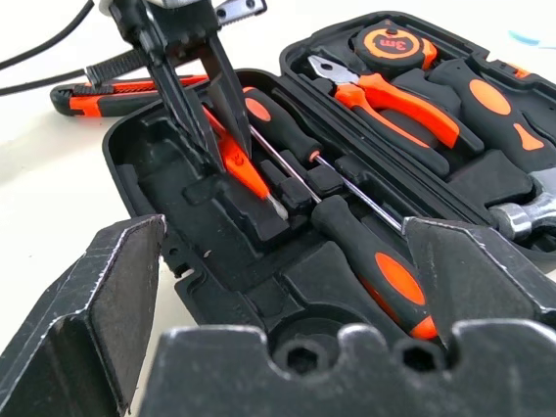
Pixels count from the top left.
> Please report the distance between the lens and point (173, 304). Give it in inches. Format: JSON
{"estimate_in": 8.3}
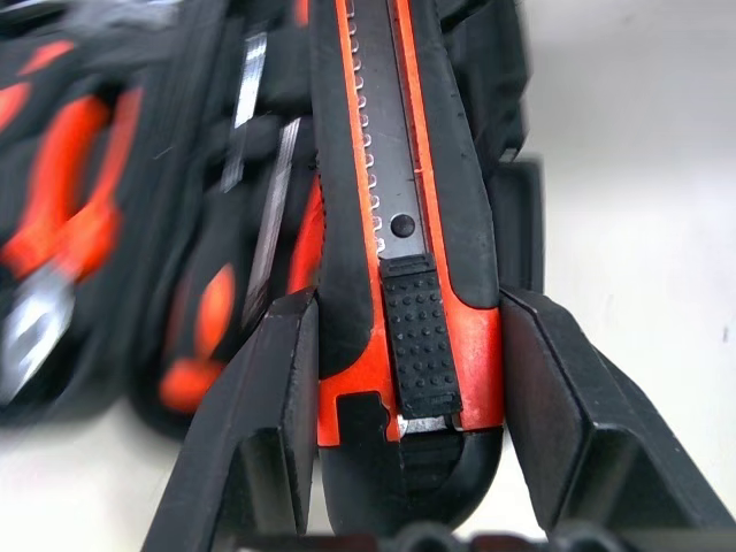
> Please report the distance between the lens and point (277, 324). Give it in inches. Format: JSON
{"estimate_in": 3.3}
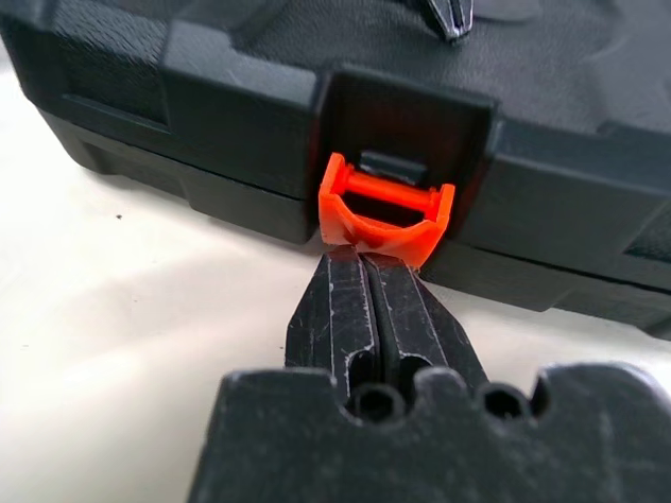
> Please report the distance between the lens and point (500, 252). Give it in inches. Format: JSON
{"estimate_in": 3.8}
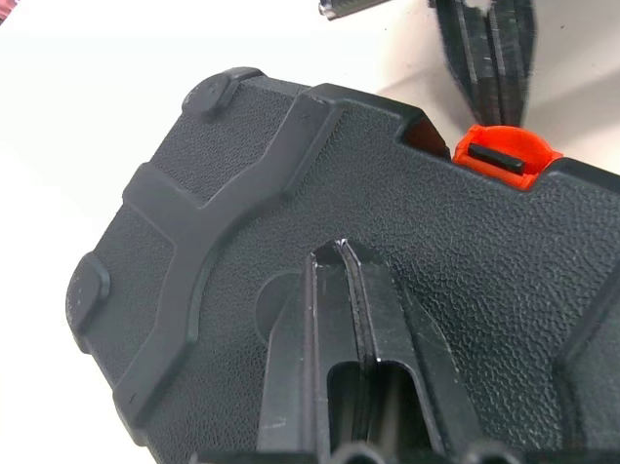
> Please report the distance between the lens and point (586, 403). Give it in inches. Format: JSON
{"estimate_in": 2.8}
